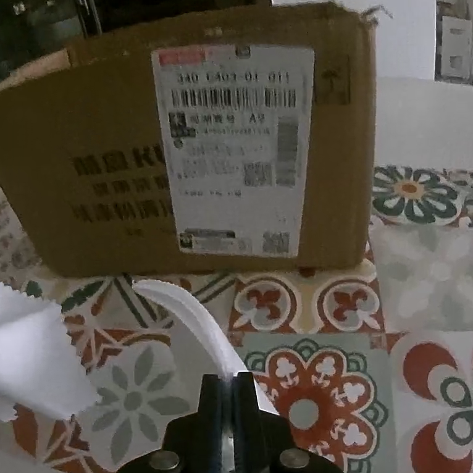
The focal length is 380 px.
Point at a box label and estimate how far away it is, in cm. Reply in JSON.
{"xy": [234, 107], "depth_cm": 16.7}
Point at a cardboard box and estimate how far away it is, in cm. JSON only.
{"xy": [70, 133], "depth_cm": 18.4}
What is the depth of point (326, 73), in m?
0.149
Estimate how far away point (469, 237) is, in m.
0.241
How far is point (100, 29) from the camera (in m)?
1.287
